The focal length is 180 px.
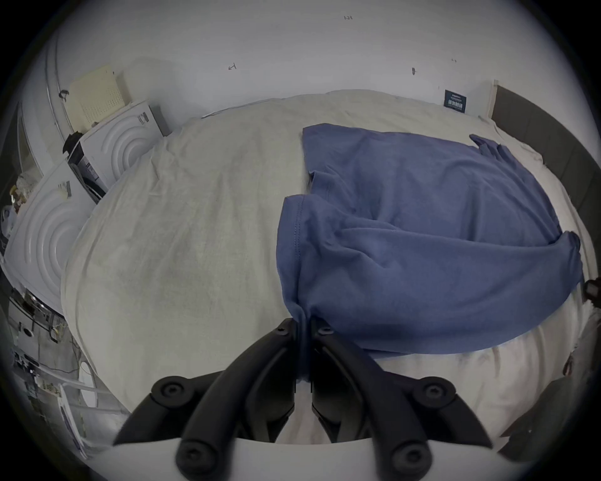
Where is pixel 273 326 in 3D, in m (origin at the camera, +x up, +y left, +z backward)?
(-0.064, 0.020, -0.123)

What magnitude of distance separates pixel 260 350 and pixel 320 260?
0.085 m

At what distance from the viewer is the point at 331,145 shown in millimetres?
237

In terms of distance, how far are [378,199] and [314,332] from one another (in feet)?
0.494

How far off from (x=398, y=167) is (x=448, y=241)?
0.123 m

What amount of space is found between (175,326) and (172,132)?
1112 millimetres

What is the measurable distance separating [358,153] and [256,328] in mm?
246

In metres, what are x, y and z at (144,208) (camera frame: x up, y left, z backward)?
(0.063, 0.305, -0.256)

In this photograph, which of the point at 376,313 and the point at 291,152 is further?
the point at 291,152

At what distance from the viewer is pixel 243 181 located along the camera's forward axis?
0.232m

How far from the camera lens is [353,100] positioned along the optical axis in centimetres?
49.0

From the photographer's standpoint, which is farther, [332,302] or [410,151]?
[410,151]

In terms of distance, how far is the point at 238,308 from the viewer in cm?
13.4

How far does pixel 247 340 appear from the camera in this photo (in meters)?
0.119

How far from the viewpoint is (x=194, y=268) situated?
0.530ft

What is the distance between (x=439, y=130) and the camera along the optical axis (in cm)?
30.9

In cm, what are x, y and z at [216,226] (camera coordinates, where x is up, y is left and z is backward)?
(1.7, 9.7, -19.0)

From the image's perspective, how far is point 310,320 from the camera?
10.5cm

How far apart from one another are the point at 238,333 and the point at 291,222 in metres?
0.103

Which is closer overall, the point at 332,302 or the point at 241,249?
the point at 332,302

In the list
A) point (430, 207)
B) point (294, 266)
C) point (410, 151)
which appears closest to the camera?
point (294, 266)

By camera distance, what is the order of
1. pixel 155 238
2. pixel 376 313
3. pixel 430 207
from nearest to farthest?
pixel 376 313 → pixel 430 207 → pixel 155 238

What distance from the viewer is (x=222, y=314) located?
0.132 meters
